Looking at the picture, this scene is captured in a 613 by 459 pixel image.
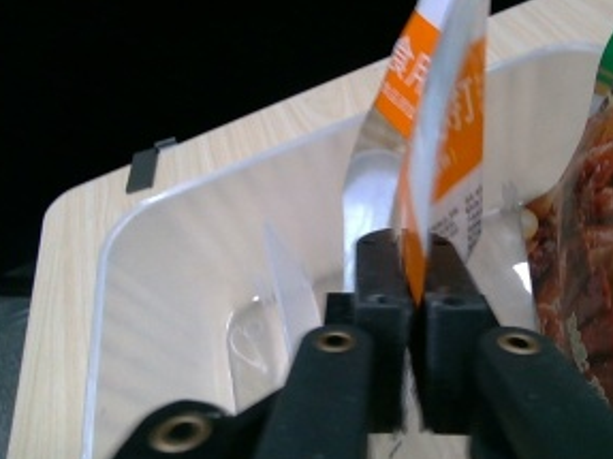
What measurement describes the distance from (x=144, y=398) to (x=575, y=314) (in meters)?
0.172

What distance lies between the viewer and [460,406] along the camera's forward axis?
0.239ft

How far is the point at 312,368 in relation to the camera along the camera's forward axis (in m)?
0.063

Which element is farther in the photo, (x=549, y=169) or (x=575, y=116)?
(x=549, y=169)

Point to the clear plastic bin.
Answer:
(180, 257)

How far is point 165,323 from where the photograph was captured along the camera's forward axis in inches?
8.83

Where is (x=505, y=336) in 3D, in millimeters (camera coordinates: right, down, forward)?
(30, 16, 68)

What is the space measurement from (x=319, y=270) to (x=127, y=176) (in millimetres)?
207

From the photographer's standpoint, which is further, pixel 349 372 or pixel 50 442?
pixel 50 442

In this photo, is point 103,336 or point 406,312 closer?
point 406,312

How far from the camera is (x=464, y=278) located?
0.270ft

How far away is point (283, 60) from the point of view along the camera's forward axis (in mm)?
874

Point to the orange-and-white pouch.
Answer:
[434, 105]

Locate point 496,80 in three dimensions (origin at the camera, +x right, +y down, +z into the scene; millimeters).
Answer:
(87, -69, 205)

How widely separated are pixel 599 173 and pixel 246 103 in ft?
2.681

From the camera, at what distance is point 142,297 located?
21.4 cm

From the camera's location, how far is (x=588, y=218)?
173mm

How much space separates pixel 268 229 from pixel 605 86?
0.538ft

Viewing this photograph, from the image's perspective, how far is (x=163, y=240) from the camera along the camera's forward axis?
22.5cm
